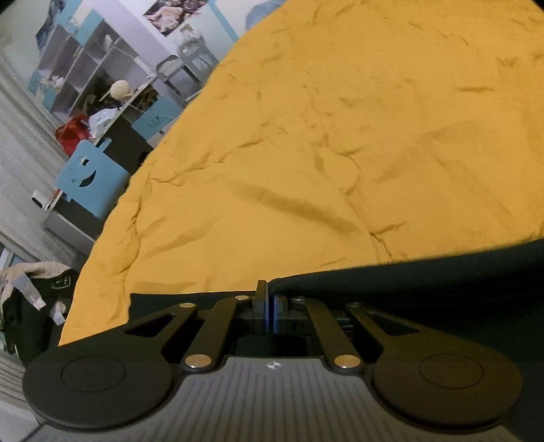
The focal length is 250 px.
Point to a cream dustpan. I don't see a cream dustpan.
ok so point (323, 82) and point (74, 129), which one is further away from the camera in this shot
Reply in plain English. When point (323, 82) and point (74, 129) are compared by camera distance, the farther is point (74, 129).
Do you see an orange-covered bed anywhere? yes
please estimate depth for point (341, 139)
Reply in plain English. From where the picture was taken, point (341, 139) is about 29.9 cm away.
